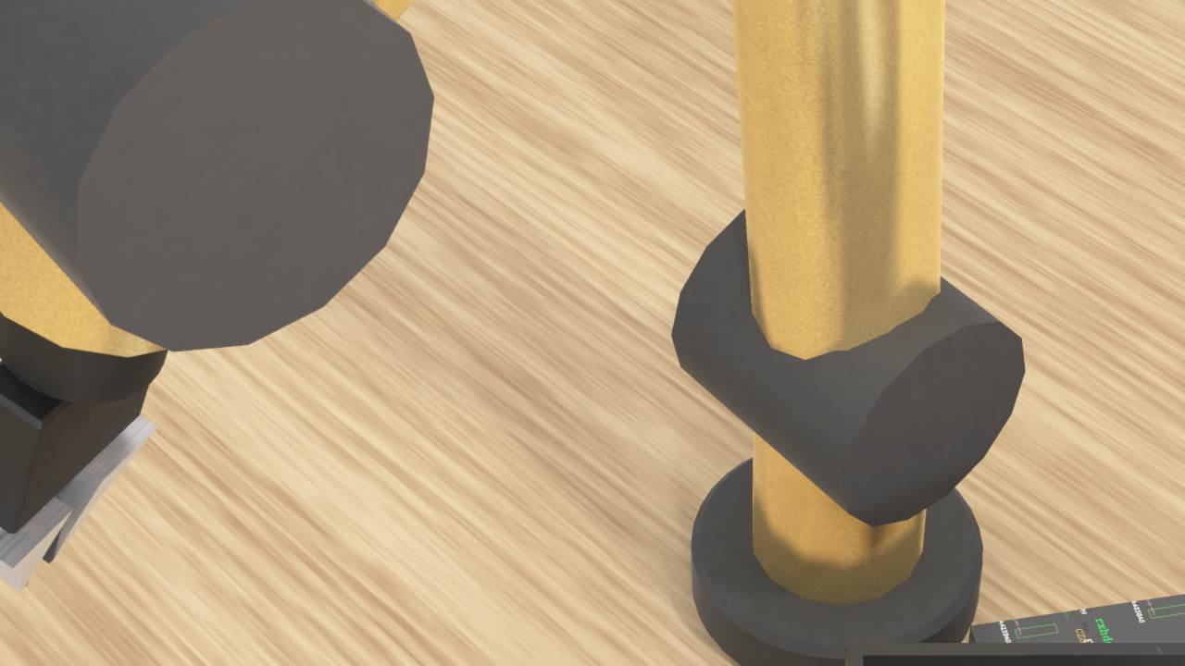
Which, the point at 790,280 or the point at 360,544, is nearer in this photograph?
the point at 790,280

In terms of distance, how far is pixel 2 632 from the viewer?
1.136m

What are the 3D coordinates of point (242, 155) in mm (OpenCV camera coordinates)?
(-87, -44, 586)

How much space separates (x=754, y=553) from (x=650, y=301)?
222mm

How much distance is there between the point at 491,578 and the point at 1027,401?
29.5 cm

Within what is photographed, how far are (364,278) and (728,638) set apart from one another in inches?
13.09

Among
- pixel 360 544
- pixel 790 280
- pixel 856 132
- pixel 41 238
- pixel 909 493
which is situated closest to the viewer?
pixel 41 238

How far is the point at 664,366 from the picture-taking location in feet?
4.103

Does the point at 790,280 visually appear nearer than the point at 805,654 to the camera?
Yes

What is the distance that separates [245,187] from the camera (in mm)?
592

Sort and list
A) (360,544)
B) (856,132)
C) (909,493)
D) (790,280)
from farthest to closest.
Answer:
1. (360,544)
2. (909,493)
3. (790,280)
4. (856,132)

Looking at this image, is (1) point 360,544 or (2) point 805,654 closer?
(2) point 805,654

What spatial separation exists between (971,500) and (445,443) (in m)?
0.268

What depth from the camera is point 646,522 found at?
1172mm

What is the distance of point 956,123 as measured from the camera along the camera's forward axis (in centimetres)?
138.8

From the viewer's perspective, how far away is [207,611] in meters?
1.141

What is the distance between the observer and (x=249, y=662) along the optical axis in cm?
111.7

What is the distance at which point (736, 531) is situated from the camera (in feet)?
3.671

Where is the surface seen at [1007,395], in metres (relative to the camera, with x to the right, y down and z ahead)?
(0.179, 0.027, 1.020)

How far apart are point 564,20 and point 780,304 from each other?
548 millimetres

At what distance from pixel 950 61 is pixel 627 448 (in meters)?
0.372

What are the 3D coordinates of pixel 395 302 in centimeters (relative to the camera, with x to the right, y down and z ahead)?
(-10.8, -1.6, 129.4)

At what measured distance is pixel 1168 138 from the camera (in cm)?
137.1
